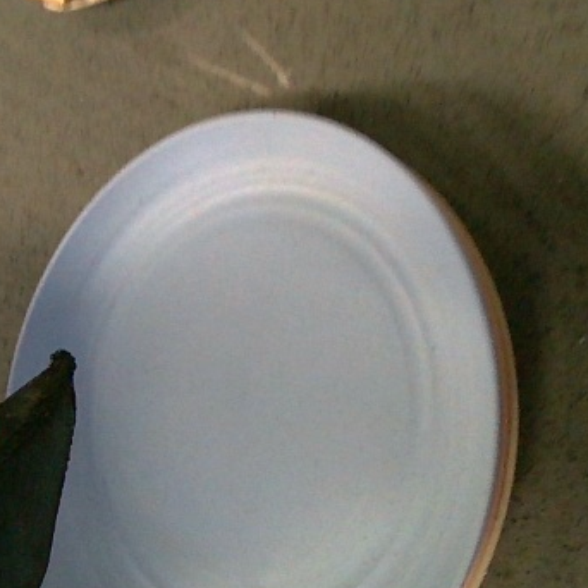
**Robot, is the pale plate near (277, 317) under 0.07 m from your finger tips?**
no

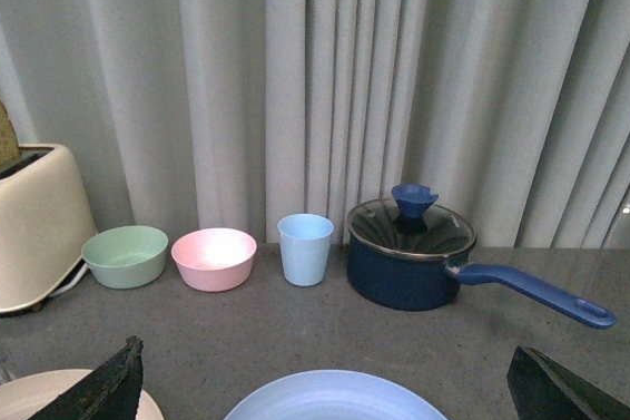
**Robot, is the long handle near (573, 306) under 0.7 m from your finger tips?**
yes

